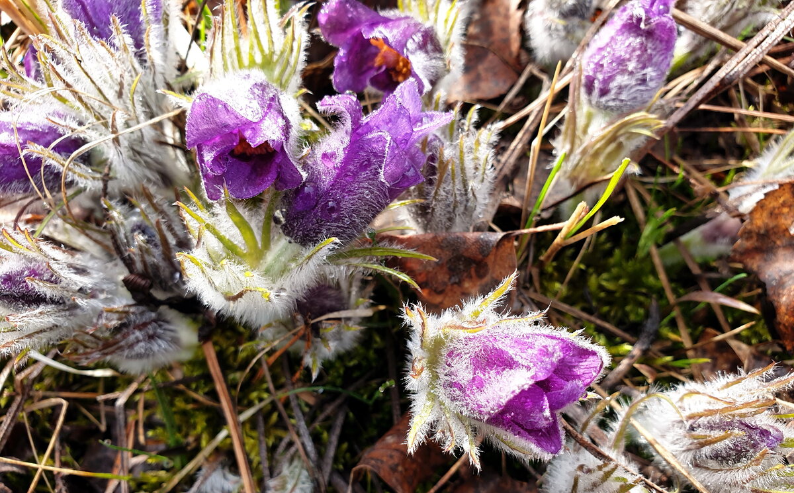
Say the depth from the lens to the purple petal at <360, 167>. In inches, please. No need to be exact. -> ~7 in
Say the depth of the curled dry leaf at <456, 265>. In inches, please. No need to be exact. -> ~9 in
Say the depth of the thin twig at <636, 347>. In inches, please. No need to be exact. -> ~9 in
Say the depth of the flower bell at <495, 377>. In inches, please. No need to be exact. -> ~7 in
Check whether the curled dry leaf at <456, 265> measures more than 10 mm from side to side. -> yep
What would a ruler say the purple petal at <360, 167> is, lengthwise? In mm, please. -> ~46 mm
